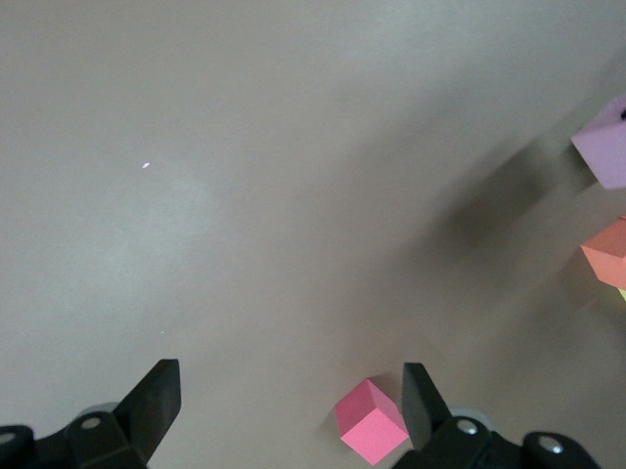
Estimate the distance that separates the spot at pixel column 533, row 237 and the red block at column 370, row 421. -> 30.3 centimetres
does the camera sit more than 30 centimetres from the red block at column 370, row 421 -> yes
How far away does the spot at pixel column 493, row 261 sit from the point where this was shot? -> 47.6 centimetres
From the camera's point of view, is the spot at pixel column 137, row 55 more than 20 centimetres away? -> yes
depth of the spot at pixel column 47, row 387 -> 47.2 centimetres
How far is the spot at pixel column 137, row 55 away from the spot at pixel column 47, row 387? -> 41.6 centimetres
